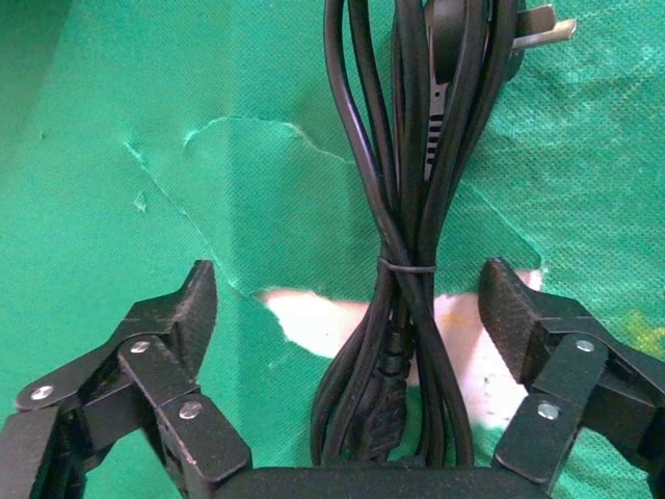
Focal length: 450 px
**Range to point column 258, row 199?**
approx. 0.206 m

**ok so point column 67, row 235 and point column 615, row 151, which one is further away from the camera in this shot**
point column 67, row 235

**Looking at this photo, is point column 313, row 207 farther from the camera than point column 649, row 267?**
yes

**Find the distance between point column 20, row 148 and the camera.**
approx. 0.243 m

**the depth at point column 36, row 97?**
approx. 0.234 m

